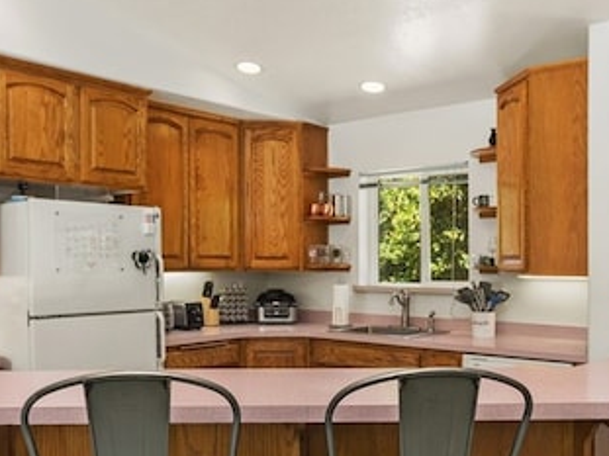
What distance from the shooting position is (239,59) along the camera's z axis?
4418 mm

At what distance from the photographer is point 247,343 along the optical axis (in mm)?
4446

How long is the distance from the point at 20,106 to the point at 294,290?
2.55 m

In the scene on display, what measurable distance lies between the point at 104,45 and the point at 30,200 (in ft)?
3.58

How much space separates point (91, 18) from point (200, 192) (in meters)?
1.33

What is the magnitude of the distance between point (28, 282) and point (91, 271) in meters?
0.34

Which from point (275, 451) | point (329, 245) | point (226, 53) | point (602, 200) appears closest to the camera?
point (275, 451)

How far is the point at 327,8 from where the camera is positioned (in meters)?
3.65

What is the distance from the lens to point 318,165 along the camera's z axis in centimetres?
528

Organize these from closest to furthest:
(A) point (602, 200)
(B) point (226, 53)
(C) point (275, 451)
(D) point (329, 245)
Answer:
(C) point (275, 451), (A) point (602, 200), (B) point (226, 53), (D) point (329, 245)

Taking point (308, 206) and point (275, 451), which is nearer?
point (275, 451)

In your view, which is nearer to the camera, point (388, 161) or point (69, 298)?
point (69, 298)

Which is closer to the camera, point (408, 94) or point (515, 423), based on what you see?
point (515, 423)

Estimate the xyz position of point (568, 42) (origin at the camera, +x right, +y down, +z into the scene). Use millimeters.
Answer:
(1392, -972, 3728)

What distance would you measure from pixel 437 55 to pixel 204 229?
1.89 metres

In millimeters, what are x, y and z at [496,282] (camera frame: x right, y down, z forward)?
(1232, 359, 4420)

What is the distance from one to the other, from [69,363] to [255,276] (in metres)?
2.18

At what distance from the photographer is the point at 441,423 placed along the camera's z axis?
4.58ft

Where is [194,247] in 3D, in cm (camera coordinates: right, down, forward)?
(-75, 14, 466)

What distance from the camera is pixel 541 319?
4.22 metres

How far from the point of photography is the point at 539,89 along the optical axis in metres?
3.74

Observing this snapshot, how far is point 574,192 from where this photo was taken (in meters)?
3.59

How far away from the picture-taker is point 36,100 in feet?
12.0
